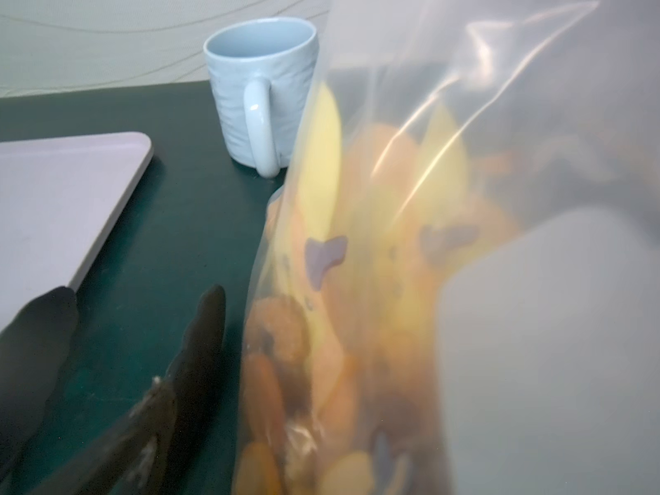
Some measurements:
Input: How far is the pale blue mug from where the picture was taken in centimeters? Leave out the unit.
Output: 20.3
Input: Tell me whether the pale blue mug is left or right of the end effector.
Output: left
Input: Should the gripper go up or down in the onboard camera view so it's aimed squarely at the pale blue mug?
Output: up
